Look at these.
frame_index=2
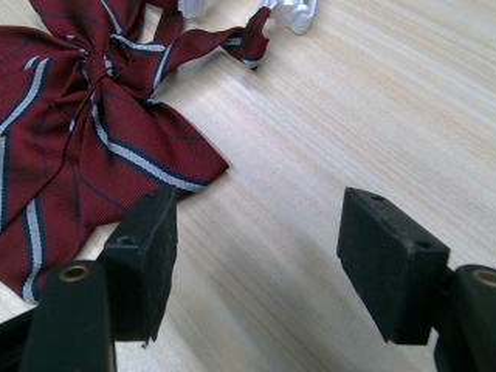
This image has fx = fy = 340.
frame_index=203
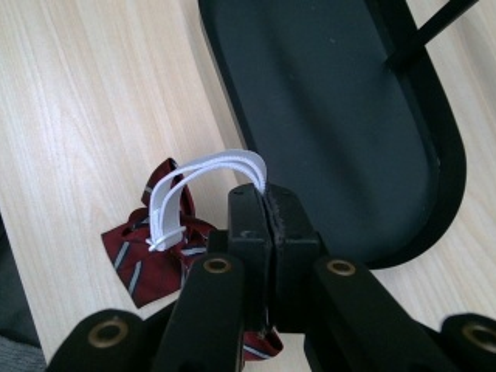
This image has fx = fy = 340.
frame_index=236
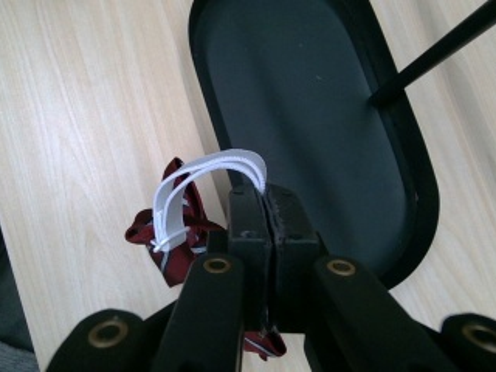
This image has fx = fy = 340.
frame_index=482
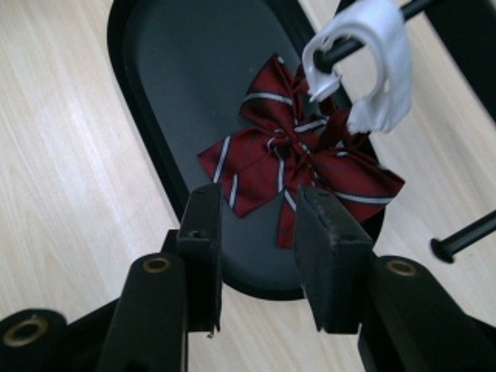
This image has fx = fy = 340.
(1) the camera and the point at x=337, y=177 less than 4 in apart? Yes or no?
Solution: No
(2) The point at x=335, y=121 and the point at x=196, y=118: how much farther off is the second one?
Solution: 3.1 in
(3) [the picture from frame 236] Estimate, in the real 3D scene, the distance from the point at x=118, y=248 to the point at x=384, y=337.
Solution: 10.2 in
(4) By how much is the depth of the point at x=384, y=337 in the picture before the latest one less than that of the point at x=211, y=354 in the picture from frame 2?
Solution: 2.5 in
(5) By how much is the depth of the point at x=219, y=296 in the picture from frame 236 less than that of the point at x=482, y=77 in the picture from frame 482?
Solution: 1.9 in
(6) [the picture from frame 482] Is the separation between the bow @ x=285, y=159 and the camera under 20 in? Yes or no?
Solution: Yes
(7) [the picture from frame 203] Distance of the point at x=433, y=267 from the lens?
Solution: 11.1 in
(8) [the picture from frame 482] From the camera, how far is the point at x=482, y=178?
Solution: 11.1 in
